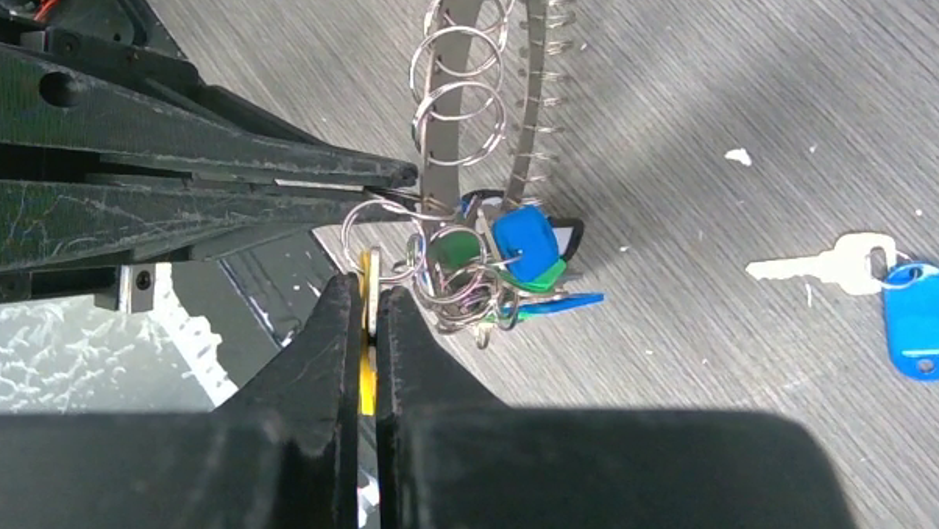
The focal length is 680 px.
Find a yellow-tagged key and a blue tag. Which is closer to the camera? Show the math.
Yellow-tagged key: pixel (368, 289), depth ≈ 13.5 cm
Blue tag: pixel (916, 297), depth ≈ 26.3 cm
Comparison: 13.5 < 26.3
Closer: yellow-tagged key
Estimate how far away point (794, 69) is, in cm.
27.6
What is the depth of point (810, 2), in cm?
27.1
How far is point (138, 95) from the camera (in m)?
0.147
